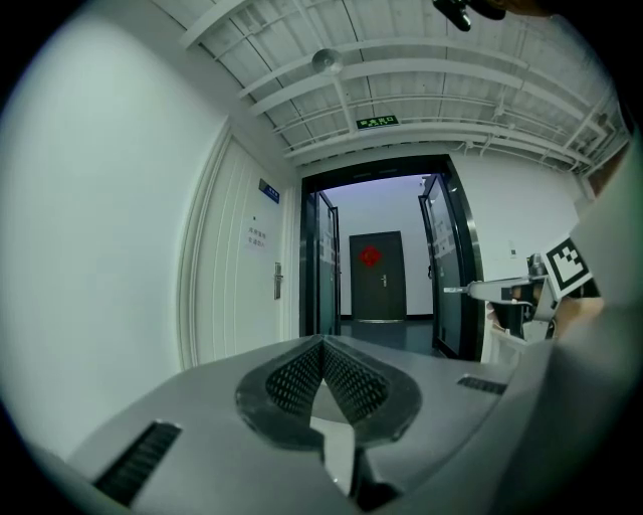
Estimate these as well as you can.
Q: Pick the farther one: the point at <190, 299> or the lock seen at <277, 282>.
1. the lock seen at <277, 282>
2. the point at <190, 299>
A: 1
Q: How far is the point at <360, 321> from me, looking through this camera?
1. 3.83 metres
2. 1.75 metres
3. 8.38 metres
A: 1
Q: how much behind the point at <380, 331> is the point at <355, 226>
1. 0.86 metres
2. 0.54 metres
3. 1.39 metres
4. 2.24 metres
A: 3
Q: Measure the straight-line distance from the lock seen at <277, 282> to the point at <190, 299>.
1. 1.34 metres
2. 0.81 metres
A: 2
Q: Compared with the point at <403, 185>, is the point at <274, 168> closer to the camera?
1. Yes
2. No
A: 1
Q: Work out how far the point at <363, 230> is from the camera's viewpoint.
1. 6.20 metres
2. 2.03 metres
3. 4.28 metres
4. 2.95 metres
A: 3
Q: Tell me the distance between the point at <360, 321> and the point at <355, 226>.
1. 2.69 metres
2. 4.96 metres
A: 1
